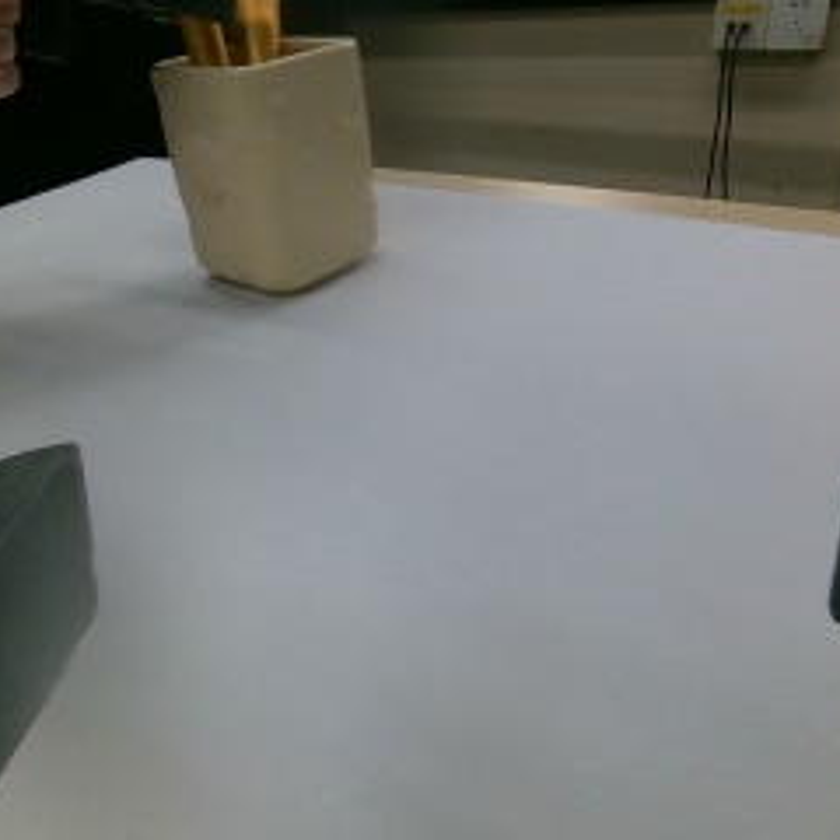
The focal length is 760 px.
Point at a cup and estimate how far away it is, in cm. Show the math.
Position in the image: (274, 166)
Edge pixels: (256, 66), (295, 290)
Apparent span = √((295 − 256)² + (290 − 66)²) = 227 px
Actual span ≈ 10.2 cm
Distance = focal length × actual span / apparent span = 760 × 10.2 / 227 = 34.1 cm
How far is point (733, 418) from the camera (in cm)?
25.8
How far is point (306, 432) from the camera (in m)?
0.28
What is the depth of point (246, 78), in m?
0.32
